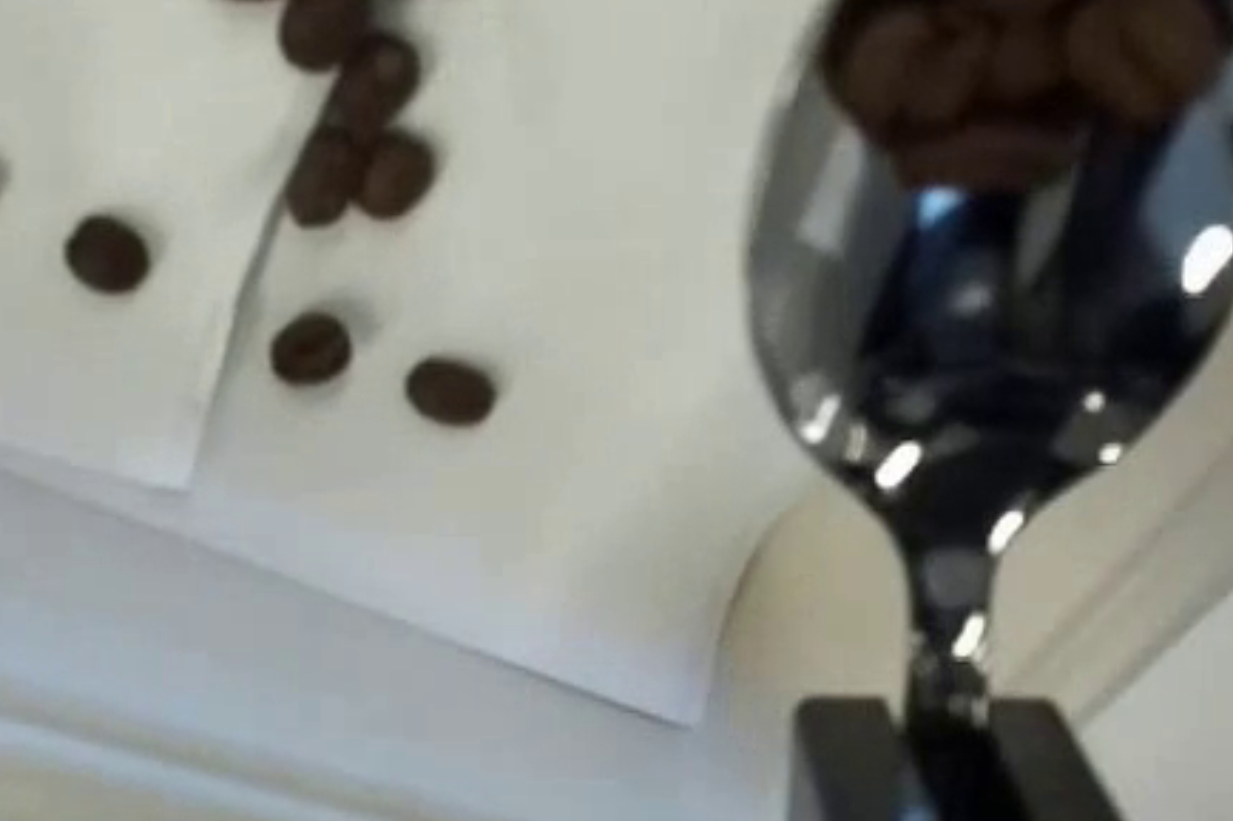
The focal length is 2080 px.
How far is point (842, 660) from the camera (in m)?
0.240
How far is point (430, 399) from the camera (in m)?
0.229
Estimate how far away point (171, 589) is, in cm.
23.0
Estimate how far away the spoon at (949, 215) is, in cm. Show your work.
Real span ≈ 3.6 cm
Edge pixels: (780, 112), (1197, 367)
Span in pixels = sqrt((1197 - 780)^2 + (367 - 112)^2) = 489 px
Distance = focal length * real span / span in pixels = 2080 * 3.6 / 489 = 15.3 cm
